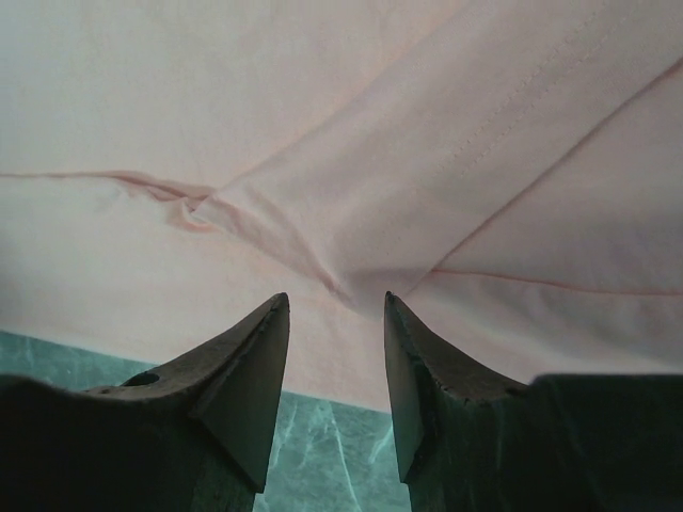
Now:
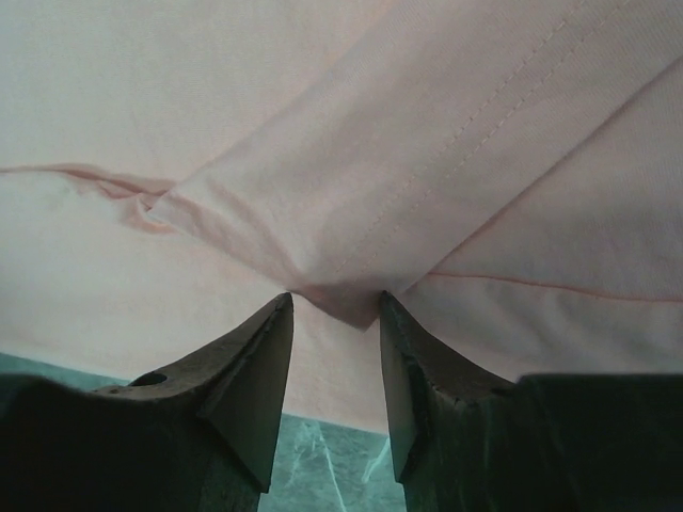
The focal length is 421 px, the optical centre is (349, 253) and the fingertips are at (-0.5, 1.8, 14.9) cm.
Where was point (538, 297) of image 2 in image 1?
[524, 291]
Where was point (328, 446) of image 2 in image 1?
[339, 428]
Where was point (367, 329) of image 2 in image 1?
[377, 320]
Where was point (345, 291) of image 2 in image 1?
[359, 285]
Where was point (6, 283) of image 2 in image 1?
[53, 276]
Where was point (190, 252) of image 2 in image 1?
[225, 249]
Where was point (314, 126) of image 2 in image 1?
[339, 144]
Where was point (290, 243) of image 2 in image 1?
[315, 242]
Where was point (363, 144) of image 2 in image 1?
[379, 160]
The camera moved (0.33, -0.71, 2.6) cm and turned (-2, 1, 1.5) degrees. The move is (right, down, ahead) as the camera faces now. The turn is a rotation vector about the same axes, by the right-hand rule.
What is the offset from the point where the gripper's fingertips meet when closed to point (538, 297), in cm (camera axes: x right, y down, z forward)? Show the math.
In image 1: (524, 291)
Lens distortion: small
Without the rotation = (524, 291) rotated by (2, -1, -1.5) degrees = (516, 272)
Parallax in y = 272 − 297 = -25 px
Pixels from centre = 272 − 253 = 19 px
Depth = (focal length × move down − pixels from centre × move ahead) / parallax = (421 × (-0.71) − 19 × 2.6) / (-25) = (-298.91 − 49.4) / (-25) = -348.31 / (-25) = 13.9 cm
Right of the camera = (x − centre x) × depth / focal length = (538 − 349) × 13.9 / 421 = 6.2 cm
Down from the camera = (y − centre y) × depth / focal length = (297 − 253) × 13.9 / 421 = 1.5 cm
Offset = (right, down, depth) − fingertips = (6.2, 1.5, 13.9) − (-0.5, 1.8, 14.9) = (6.7, -0.3, -1.0) cm
Is that point where the fingertips would close? no
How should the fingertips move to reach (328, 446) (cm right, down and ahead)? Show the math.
In image 1: (339, 428)
Lens distortion: small
Without the rotation = (339, 428) rotated by (2, -1, -1.5) degrees = (336, 411)
Parallax in y = 411 − 446 = -35 px
Pixels from centre = 411 − 253 = 158 px
Depth = (focal length × move down − pixels from centre × move ahead) / parallax = (421 × (-0.71) − 158 × 2.6) / (-35) = (-298.91 − 410.8) / (-35) = -709.71 / (-35) = 20.3 cm
Right of the camera = (x − centre x) × depth / focal length = (328 − 349) × 20.3 / 421 = -1.0 cm
Down from the camera = (y − centre y) × depth / focal length = (446 − 253) × 20.3 / 421 = 9.3 cm
Offset = (right, down, depth) − fingertips = (-1.0, 9.3, 20.3) − (-0.5, 1.8, 14.9) = (-0.5, 7.5, 5.4) cm
Is that point where the fingertips would close? no
